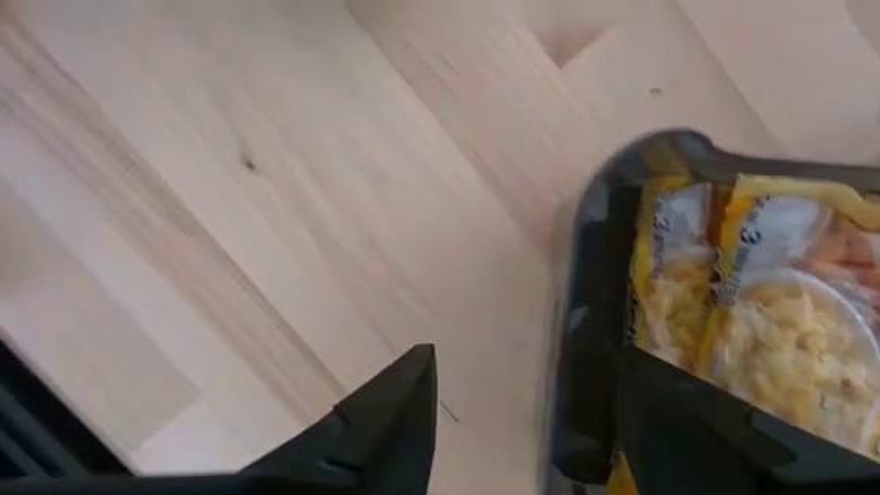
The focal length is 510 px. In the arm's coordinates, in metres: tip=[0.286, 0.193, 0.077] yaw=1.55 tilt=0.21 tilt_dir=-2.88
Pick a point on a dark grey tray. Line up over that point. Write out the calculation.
Dark grey tray: at (577, 314)
Spot straight below the gripper: (527, 294)
Offset right in the picture ≈ 0.019 m
Offset up in the picture ≈ -0.007 m
Picture right, in the arm's axes = (cos(yaw), sin(yaw)) = (cos(1.55), sin(1.55)) = (0.021, 1.000)
Picture up, in the arm's axes = (-sin(yaw), cos(yaw)) = (-1.000, 0.021)
Move = offset right · picture right + offset up · picture up = 0.019 · (0.021, 1.000) + (-0.007) · (-1.000, 0.021) = (0.007, 0.019) m
New position = tip + move = (0.286, 0.193) + (0.007, 0.019) = (0.293, 0.212) m
Distance to move = √(0.007² + 0.019²) = 0.02025 m
Lined up already (within 0.02 m)? 0.02025 ≥ 0.02, so no
